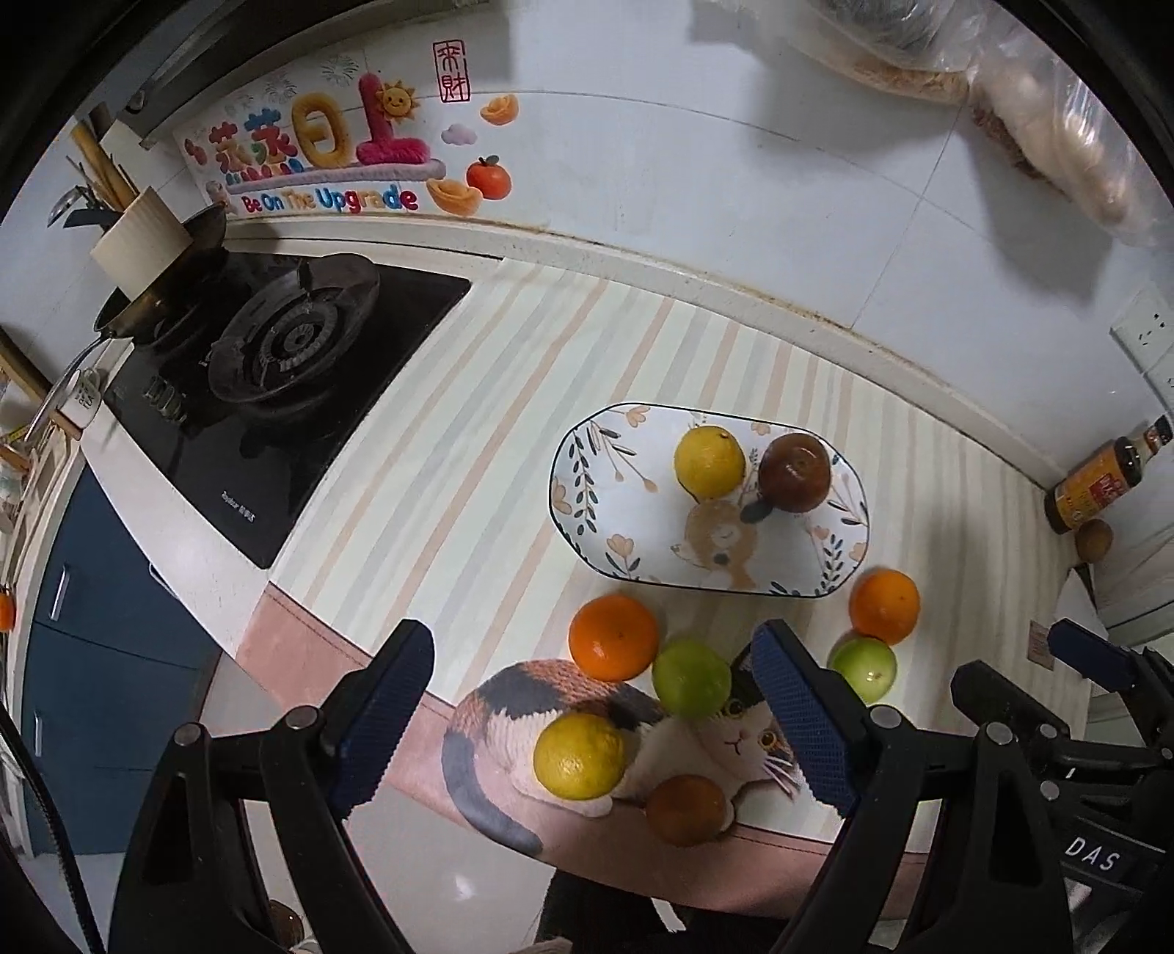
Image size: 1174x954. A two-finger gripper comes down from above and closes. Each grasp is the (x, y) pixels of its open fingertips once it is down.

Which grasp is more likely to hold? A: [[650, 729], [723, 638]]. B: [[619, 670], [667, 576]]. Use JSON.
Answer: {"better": "A", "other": "finger_hits_object"}

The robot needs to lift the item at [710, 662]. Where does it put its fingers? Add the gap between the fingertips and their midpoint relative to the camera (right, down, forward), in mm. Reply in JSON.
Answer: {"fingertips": [[619, 699], [715, 643]], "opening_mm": 81, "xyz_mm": [56, 123, 302]}

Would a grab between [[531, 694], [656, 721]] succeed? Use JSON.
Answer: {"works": false, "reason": "slips"}

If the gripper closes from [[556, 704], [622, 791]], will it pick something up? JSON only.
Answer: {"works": true}

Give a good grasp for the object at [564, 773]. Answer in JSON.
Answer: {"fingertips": [[522, 749], [639, 758]]}

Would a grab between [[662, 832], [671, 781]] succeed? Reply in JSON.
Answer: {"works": false, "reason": "too_narrow"}

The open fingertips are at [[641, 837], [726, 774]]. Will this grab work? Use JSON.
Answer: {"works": true}

